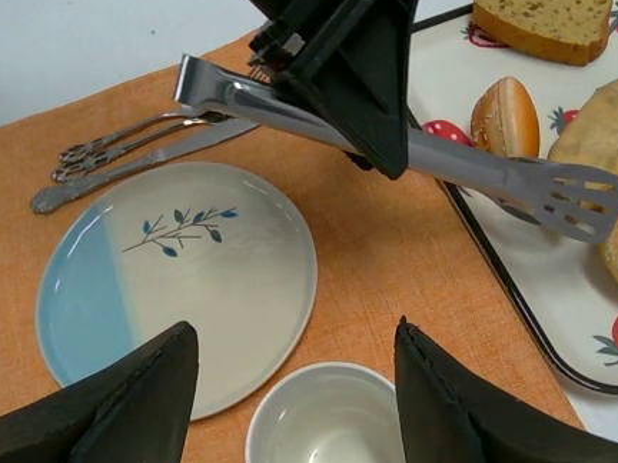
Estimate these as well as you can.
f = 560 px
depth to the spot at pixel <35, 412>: 3 inches
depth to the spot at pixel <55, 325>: 16 inches
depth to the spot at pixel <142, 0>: 24 inches
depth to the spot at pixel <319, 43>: 10 inches
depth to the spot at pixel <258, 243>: 16 inches
